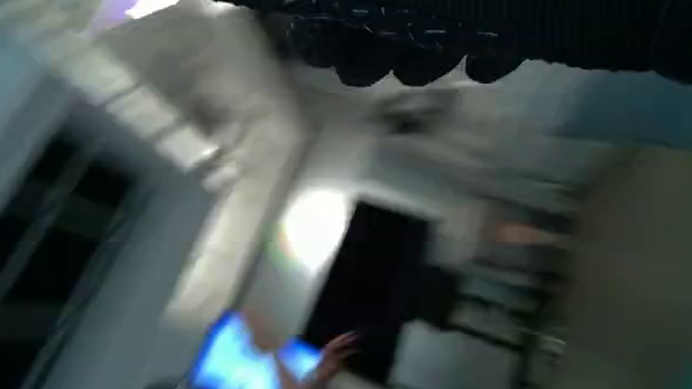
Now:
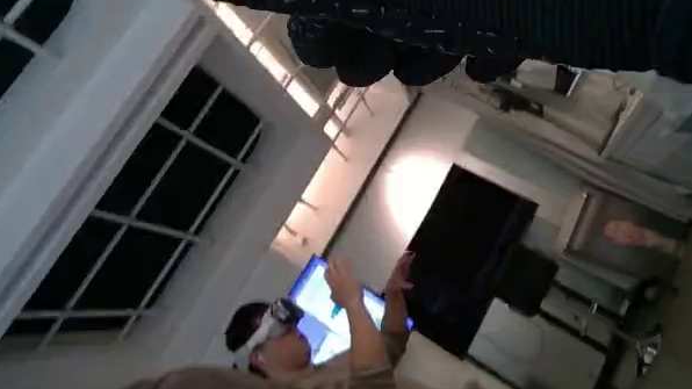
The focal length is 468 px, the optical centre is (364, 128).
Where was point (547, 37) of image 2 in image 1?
on the gripper
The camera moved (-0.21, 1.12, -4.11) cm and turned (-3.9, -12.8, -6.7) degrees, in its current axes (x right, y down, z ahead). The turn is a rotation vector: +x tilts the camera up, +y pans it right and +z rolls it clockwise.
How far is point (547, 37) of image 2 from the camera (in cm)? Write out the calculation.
In image 1: it moves with the camera, so can't triangulate
Estimated depth ≈ 6.6 cm
